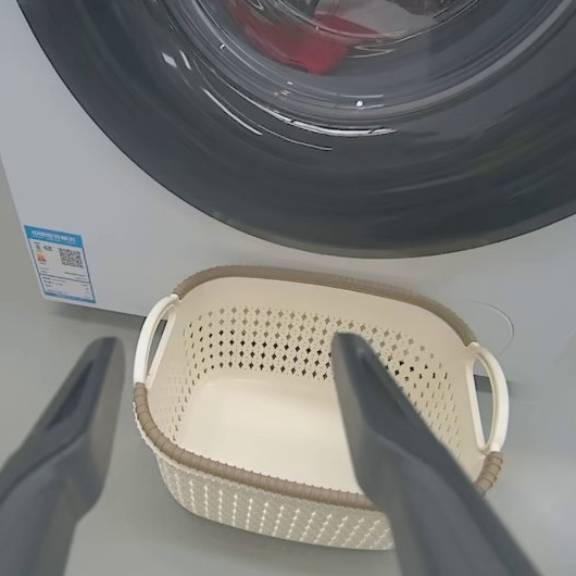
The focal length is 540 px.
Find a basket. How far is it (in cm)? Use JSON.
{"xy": [236, 410], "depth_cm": 57.3}
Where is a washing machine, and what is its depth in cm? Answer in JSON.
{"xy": [380, 78], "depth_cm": 42.5}
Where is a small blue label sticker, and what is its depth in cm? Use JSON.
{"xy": [58, 247], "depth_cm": 58.5}
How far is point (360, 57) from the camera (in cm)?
44.0
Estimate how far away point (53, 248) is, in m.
0.59
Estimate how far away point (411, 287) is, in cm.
51.9
